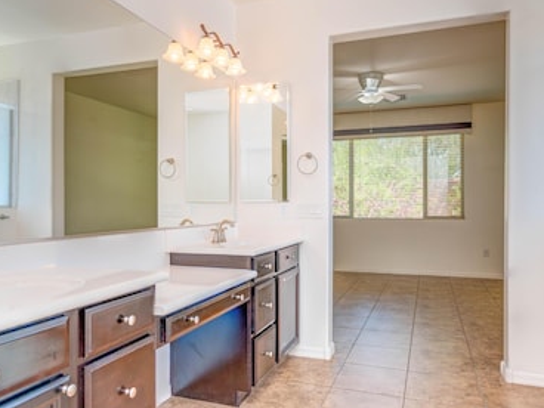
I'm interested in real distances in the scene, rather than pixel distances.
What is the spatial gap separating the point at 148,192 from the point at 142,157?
196 mm

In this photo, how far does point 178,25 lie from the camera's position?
8.13 ft

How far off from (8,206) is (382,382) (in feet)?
7.30

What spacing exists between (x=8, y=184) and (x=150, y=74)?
1.05m

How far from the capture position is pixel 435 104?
6.01m

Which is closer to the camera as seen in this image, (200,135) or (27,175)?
(27,175)

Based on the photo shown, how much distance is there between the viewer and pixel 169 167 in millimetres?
2433

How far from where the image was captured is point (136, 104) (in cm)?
218

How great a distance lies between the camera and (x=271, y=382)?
100 inches

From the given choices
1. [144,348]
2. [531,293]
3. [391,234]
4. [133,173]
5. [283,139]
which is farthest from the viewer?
[391,234]

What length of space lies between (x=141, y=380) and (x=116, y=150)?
3.74ft

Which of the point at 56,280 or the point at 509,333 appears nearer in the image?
the point at 56,280

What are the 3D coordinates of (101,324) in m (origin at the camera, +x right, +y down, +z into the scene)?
(-0.49, 0.35, 1.18)

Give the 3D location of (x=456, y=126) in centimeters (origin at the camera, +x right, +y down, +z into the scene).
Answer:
(266, -112, 594)

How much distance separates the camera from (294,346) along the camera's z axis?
9.78ft

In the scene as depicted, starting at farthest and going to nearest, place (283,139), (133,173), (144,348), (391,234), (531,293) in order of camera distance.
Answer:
(391,234)
(283,139)
(531,293)
(133,173)
(144,348)

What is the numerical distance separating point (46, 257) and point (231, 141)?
174cm

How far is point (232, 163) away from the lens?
10.2ft

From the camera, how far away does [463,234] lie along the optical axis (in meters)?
6.13

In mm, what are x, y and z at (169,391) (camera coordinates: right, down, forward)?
(-596, 1085, 2387)

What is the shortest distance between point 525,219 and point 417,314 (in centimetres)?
187

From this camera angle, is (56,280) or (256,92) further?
(256,92)

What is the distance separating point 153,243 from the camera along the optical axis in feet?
7.41
